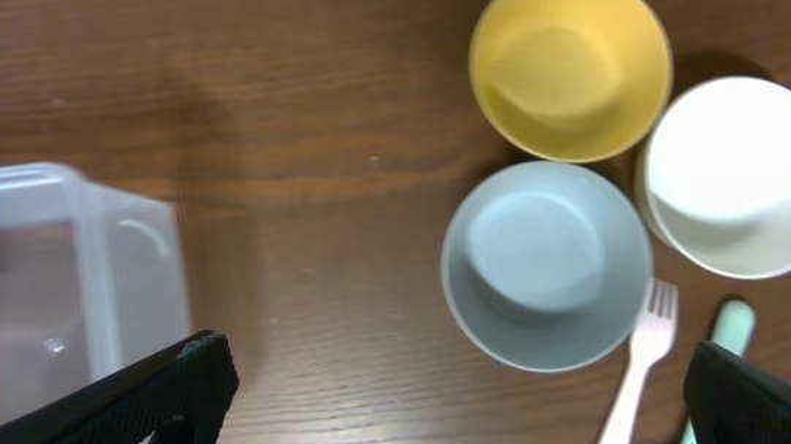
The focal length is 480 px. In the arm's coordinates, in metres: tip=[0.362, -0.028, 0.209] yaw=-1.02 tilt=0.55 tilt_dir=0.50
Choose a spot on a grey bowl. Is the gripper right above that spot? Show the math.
Grey bowl: at (546, 265)
Spot straight below the gripper: (442, 294)
Error right in the picture ≈ 0.069 m
Error up in the picture ≈ 0.020 m
Picture right, in the arm's axes = (cos(yaw), sin(yaw)) = (cos(-1.02), sin(-1.02)) = (0.523, -0.852)
Picture up, in the arm's axes = (-sin(yaw), cos(yaw)) = (0.852, 0.523)
Move = error right × picture right + error up × picture up = 0.069 × (0.523, -0.852) + 0.020 × (0.852, 0.523) = (0.053, -0.048) m
Goal = tip + move = (0.362, -0.028) + (0.053, -0.048) = (0.415, -0.076) m
Length of the move = √(0.053² + (-0.048)²) = 0.072 m
Lined up (within 0.02 m)? 0.072 ≥ 0.02, so no
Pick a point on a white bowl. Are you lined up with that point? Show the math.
White bowl: at (740, 181)
Spot straight below the gripper: (442, 294)
Error right in the picture ≈ 0.202 m
Error up in the picture ≈ 0.077 m
Picture right, in the arm's axes = (cos(yaw), sin(yaw)) = (cos(-1.02), sin(-1.02)) = (0.523, -0.852)
Picture up, in the arm's axes = (-sin(yaw), cos(yaw)) = (0.852, 0.523)
Move = error right × picture right + error up × picture up = 0.202 × (0.523, -0.852) + 0.077 × (0.852, 0.523) = (0.171, -0.132) m
Goal = tip + move = (0.362, -0.028) + (0.171, -0.132) = (0.533, -0.160) m
Length of the move = √(0.171² + (-0.132)²) = 0.216 m
Lined up (within 0.02 m)? 0.216 ≥ 0.02, so no
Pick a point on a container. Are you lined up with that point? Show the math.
Container: at (51, 327)
Spot straight below the gripper: (442, 294)
Error right in the picture ≈ -0.252 m
Error up in the picture ≈ -0.024 m
Picture right, in the arm's axes = (cos(yaw), sin(yaw)) = (cos(-1.02), sin(-1.02)) = (0.523, -0.852)
Picture up, in the arm's axes = (-sin(yaw), cos(yaw)) = (0.852, 0.523)
Move = error right × picture right + error up × picture up = -0.252 × (0.523, -0.852) + (-0.024) × (0.852, 0.523) = (-0.152, 0.202) m
Goal = tip + move = (0.362, -0.028) + (-0.152, 0.202) = (0.210, 0.174) m
Length of the move = √((-0.152)² + 0.202²) = 0.253 m
Lined up (within 0.02 m)? 0.253 ≥ 0.02, so no
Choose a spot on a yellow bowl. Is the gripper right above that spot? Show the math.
Yellow bowl: at (568, 50)
Spot straight below the gripper: (442, 294)
Error right in the picture ≈ 0.084 m
Error up in the picture ≈ 0.168 m
Picture right, in the arm's axes = (cos(yaw), sin(yaw)) = (cos(-1.02), sin(-1.02)) = (0.523, -0.852)
Picture up, in the arm's axes = (-sin(yaw), cos(yaw)) = (0.852, 0.523)
Move = error right × picture right + error up × picture up = 0.084 × (0.523, -0.852) + 0.168 × (0.852, 0.523) = (0.187, 0.016) m
Goal = tip + move = (0.362, -0.028) + (0.187, 0.016) = (0.549, -0.012) m
Length of the move = √(0.187² + 0.016²) = 0.188 m
Lined up (within 0.02 m)? 0.188 ≥ 0.02, so no
